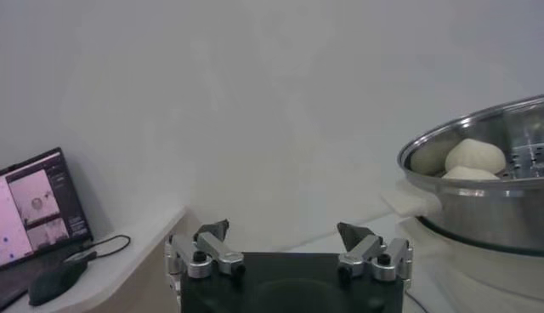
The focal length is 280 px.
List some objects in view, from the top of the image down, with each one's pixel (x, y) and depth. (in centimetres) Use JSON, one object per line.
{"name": "white steamed bun", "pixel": [470, 153], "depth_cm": 40.7}
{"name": "white steamed bun", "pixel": [458, 172], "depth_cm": 34.8}
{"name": "metal steamer pot", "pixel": [507, 215], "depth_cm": 25.2}
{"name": "black laptop", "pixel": [43, 222], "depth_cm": 71.3}
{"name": "black computer mouse", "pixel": [52, 284], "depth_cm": 44.5}

